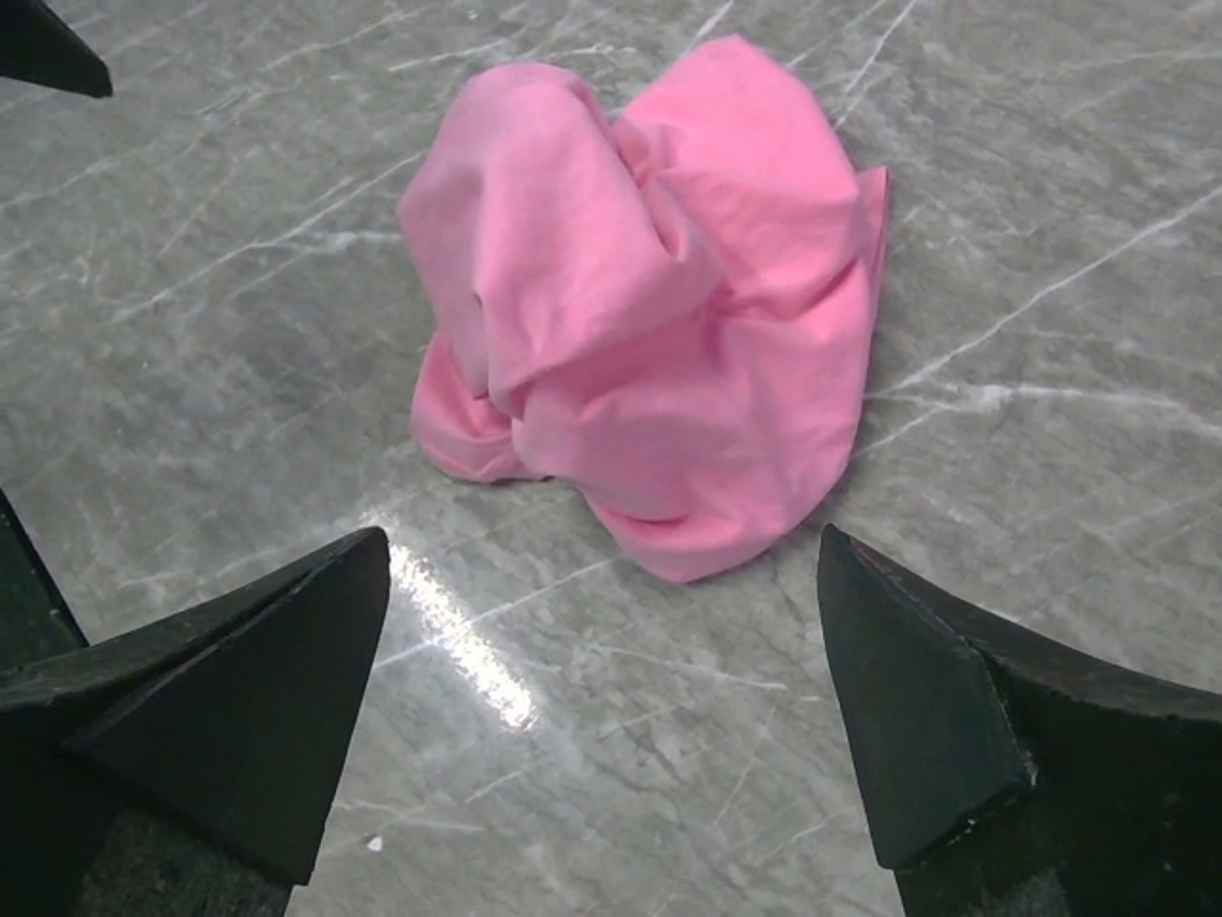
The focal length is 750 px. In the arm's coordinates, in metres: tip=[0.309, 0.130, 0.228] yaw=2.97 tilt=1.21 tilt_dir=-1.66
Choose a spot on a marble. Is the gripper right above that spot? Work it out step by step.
Marble: pixel (587, 736)
Going straight down, the gripper lands at: (713, 638)
Offset right in the image ≈ -0.060 m
Offset up in the image ≈ -0.044 m
Image right, in the arm's axes = (cos(yaw), sin(yaw)) = (cos(2.97), sin(2.97)) = (-0.985, 0.171)
Image up, in the arm's axes = (-sin(yaw), cos(yaw)) = (-0.171, -0.985)
Move = offset right × image right + offset up × image up = -0.060 × (-0.985, 0.171) + (-0.044) × (-0.171, -0.985) = (0.067, 0.033) m
Goal = tip + move = (0.309, 0.130) + (0.067, 0.033) = (0.376, 0.163) m
Distance to move = √(0.067² + 0.033²) = 0.075 m
Lined up (within 0.02 m)? 0.075 ≥ 0.02, so no
